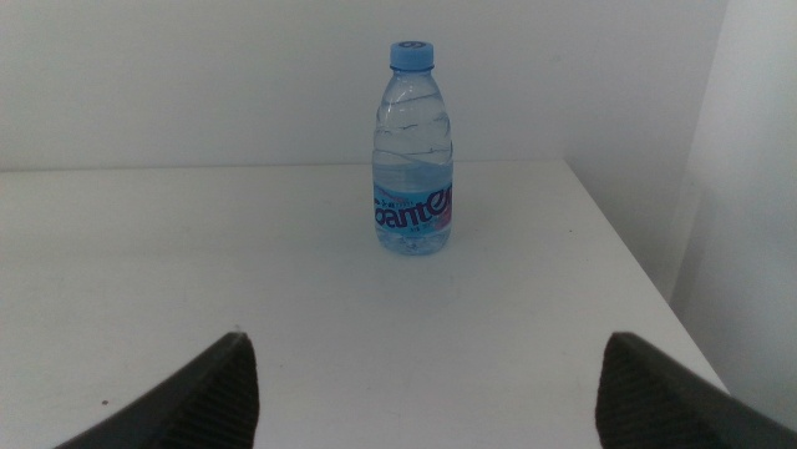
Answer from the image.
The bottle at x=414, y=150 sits 31 centimeters from the gripper's fingertips.
